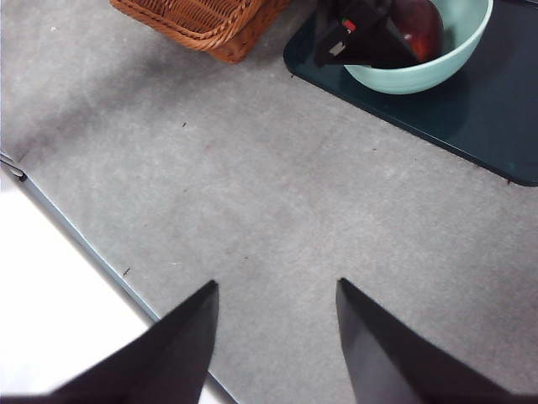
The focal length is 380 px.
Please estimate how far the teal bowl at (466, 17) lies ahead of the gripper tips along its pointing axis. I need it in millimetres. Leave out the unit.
227
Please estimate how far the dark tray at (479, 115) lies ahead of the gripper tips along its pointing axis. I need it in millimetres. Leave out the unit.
206
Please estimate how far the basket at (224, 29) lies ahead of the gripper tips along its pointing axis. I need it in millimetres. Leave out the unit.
273
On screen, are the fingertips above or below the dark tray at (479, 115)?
below
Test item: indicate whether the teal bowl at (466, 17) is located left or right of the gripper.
right
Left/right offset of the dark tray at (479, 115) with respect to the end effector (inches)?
6.4 right
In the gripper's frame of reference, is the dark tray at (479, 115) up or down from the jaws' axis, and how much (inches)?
1.0 up
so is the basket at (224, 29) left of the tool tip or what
yep
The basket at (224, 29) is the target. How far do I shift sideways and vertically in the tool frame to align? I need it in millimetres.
46 left, then 92 up
